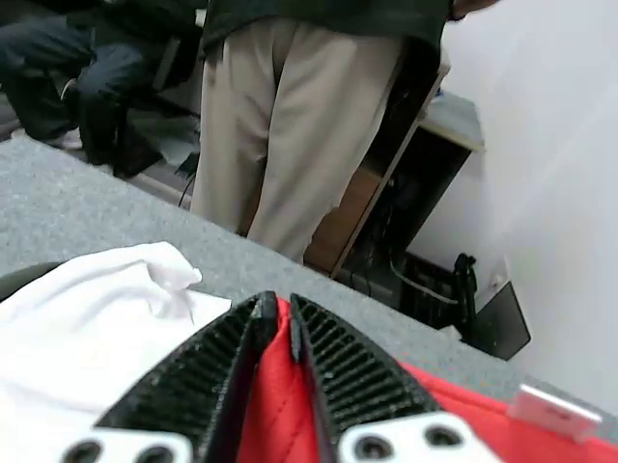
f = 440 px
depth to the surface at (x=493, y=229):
127 cm
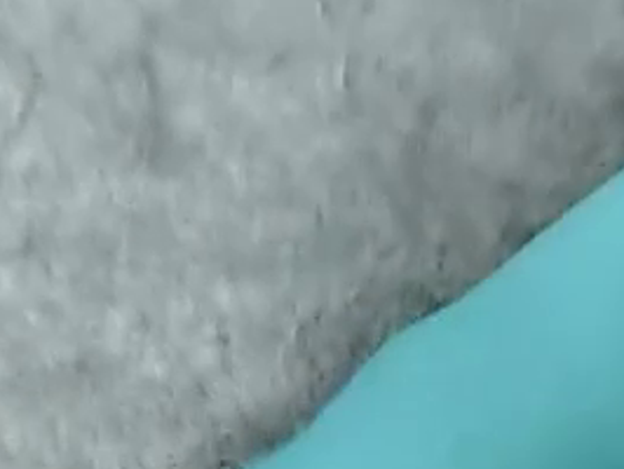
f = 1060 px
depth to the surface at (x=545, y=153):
16 cm
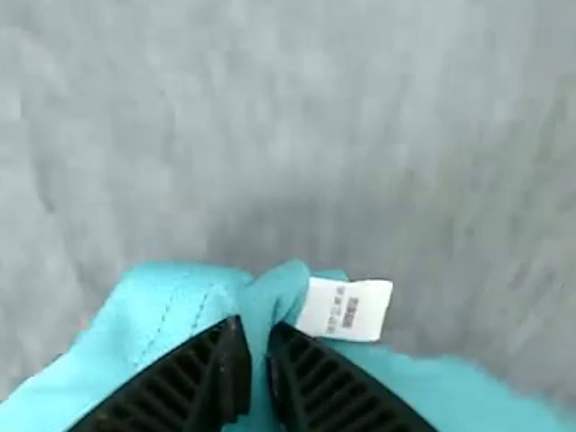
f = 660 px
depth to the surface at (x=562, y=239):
19 cm
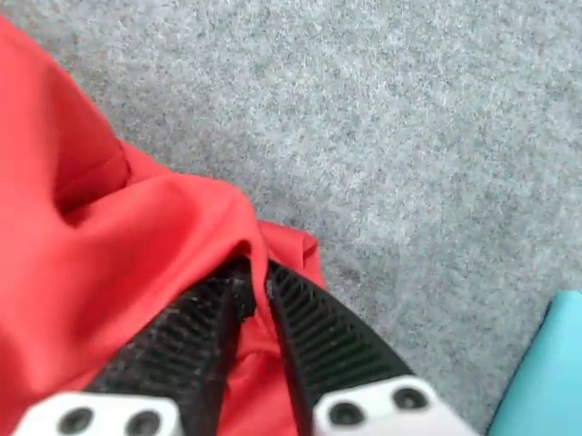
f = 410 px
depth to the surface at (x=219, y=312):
11 cm
